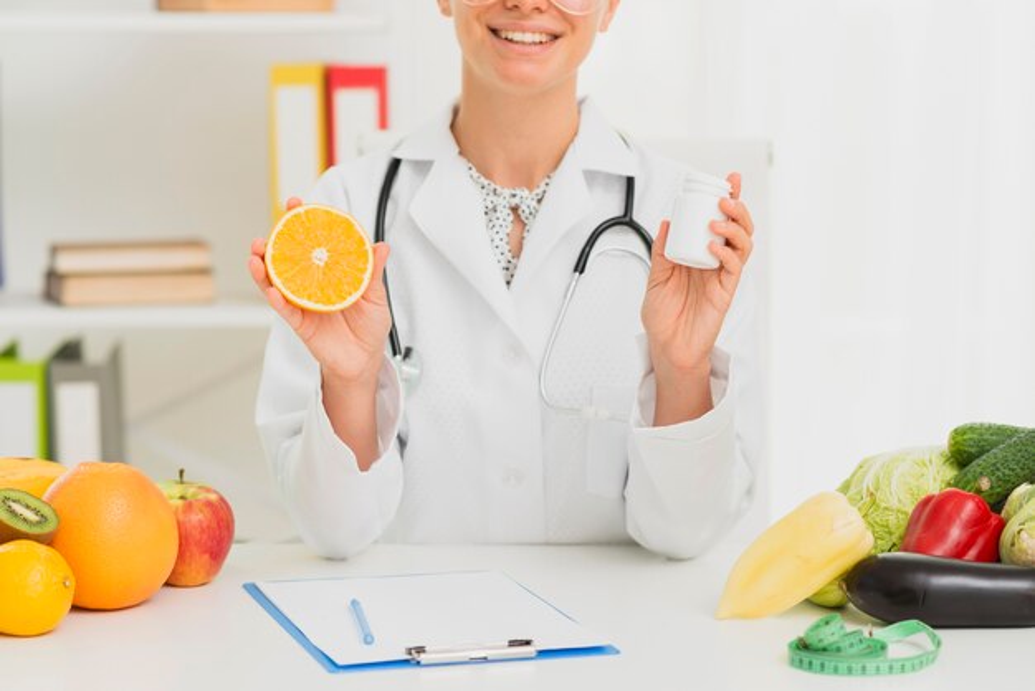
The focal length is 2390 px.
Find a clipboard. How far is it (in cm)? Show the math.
Location: (422, 620)
Edge pixels: (247, 590), (617, 650)
Apparent span = √((617 − 247)² + (650 − 590)²) = 375 px
Physical span ≈ 23.5 cm
Depth = focal length × physical span / apparent span = 2390 × 23.5 / 375 = 149.8 cm
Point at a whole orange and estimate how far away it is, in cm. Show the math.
Location: (113, 534)
Edge pixels: (91, 463), (134, 604)
Apparent span = √((134 − 91)² + (604 − 463)²) = 147 px
Physical span ≈ 9.4 cm
Depth = focal length × physical span / apparent span = 2390 × 9.4 / 147 = 152.8 cm
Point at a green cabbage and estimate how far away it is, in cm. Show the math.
Location: (890, 498)
Edge pixels: (815, 602), (928, 447)
Apparent span = √((928 − 815)² + (602 − 447)²) = 192 px
Physical span ≈ 12.7 cm
Depth = focal length × physical span / apparent span = 2390 × 12.7 / 192 = 158.1 cm
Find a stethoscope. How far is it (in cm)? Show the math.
Location: (625, 220)
Edge pixels: (391, 309), (648, 263)
Apparent span = √((648 − 391)² + (309 − 263)²) = 261 px
Physical span ≈ 21.4 cm
Depth = focal length × physical span / apparent span = 2390 × 21.4 / 261 = 196.0 cm
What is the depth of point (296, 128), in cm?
261.8
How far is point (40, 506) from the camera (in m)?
1.525
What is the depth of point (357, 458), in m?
1.821
